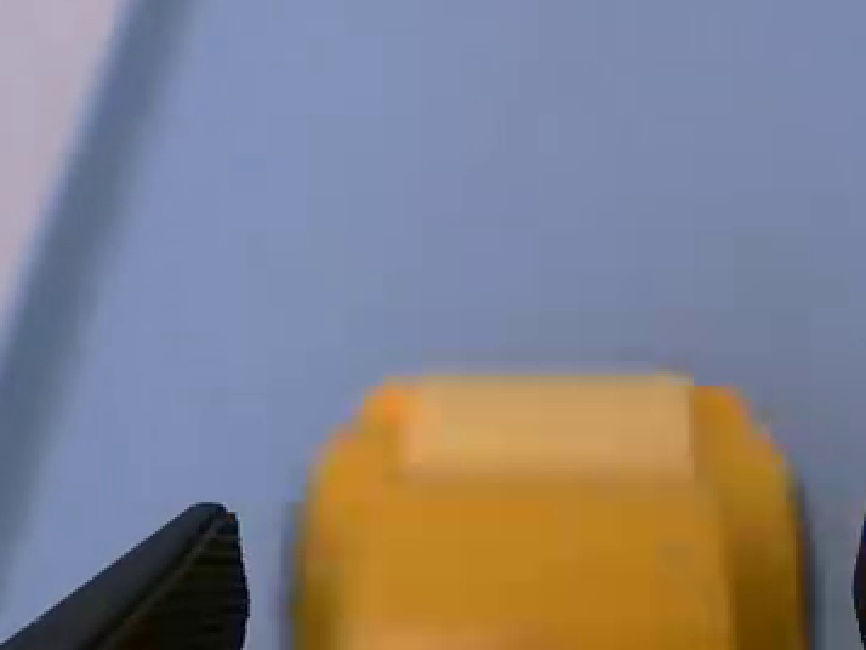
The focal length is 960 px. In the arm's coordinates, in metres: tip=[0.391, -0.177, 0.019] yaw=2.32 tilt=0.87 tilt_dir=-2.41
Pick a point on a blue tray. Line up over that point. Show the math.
Blue tray: pixel (566, 95)
Where the gripper would land: (548, 551)
Error right in the image ≈ 0.004 m
Error up in the image ≈ 0.082 m
Image right, in the arm's axes = (cos(yaw), sin(yaw)) = (cos(2.32), sin(2.32)) = (-0.681, 0.732)
Image up, in the arm's axes = (-sin(yaw), cos(yaw)) = (-0.732, -0.681)
Move = error right * image right + error up * image up = 0.004 * (-0.681, 0.732) + 0.082 * (-0.732, -0.681) = (-0.063, -0.053) m
New position = tip + move = (0.391, -0.177) + (-0.063, -0.053) = (0.328, -0.230) m
Length of the move = sqrt((-0.063)^2 + (-0.053)^2) = 0.082 m
Already lined up (within 0.02 m)? 0.082 >= 0.02, so no
